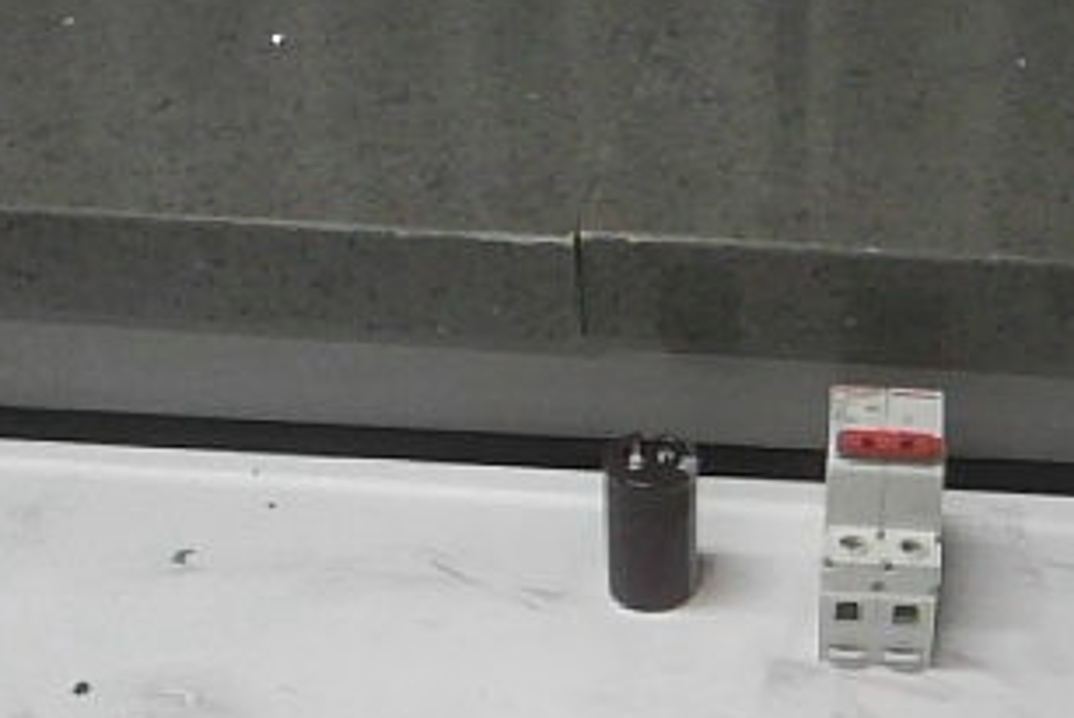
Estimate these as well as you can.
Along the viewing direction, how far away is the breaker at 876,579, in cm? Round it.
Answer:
51 centimetres.
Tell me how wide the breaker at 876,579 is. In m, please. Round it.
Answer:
0.03 metres.
